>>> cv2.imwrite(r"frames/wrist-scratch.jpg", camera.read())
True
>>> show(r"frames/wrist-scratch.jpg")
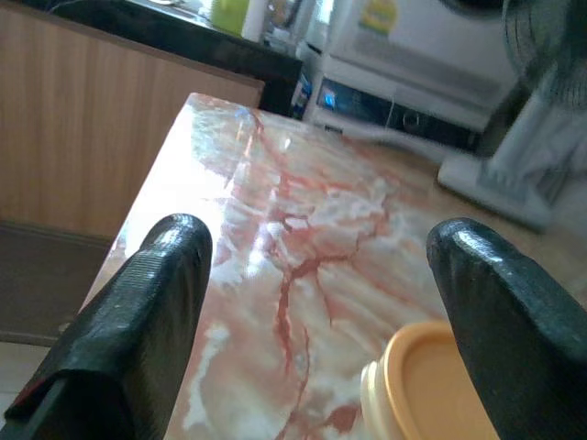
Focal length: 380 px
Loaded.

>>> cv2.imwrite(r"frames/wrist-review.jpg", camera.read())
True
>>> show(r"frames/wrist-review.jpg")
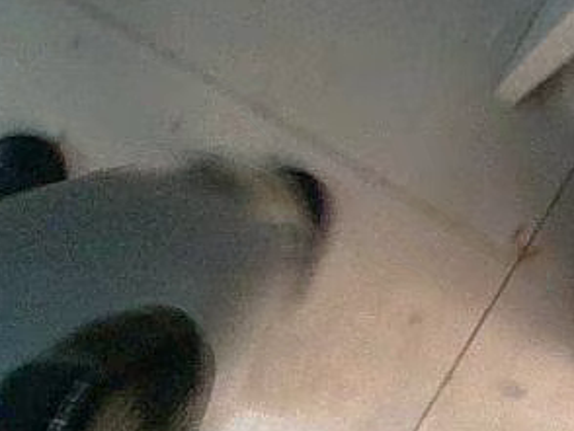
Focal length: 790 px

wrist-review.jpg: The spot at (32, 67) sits 660 millimeters from the camera.
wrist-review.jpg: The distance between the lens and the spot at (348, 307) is 628 millimeters.
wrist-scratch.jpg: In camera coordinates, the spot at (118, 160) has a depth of 1100 millimeters.
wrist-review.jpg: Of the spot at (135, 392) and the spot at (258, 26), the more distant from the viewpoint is the spot at (258, 26).
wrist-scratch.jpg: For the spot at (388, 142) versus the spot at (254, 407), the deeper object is the spot at (388, 142).
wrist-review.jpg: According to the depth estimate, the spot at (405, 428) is 625 millimeters from the camera.
